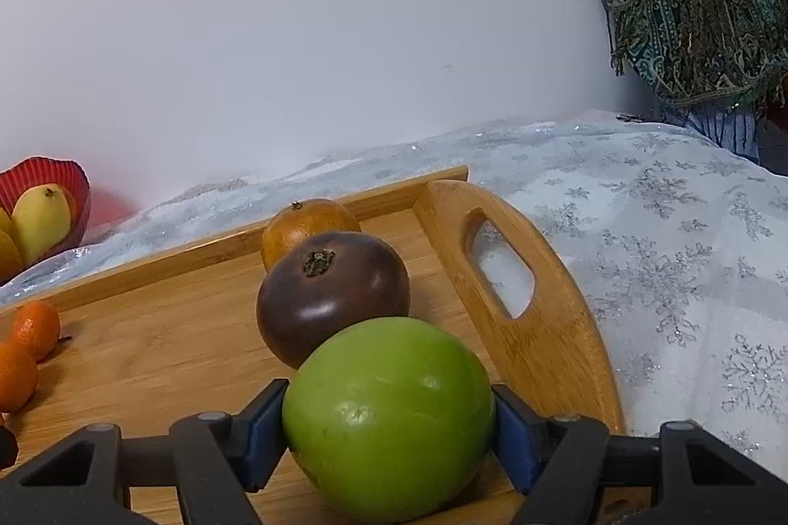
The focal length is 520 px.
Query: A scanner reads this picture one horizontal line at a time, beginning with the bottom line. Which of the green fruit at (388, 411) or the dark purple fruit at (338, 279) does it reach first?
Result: the green fruit
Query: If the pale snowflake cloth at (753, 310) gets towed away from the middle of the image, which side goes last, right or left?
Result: left
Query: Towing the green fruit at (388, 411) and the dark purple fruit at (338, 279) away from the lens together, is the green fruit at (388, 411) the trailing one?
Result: yes
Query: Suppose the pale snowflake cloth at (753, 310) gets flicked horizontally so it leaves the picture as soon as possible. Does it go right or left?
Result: right
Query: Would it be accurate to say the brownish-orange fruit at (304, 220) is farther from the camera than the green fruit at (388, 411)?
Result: yes
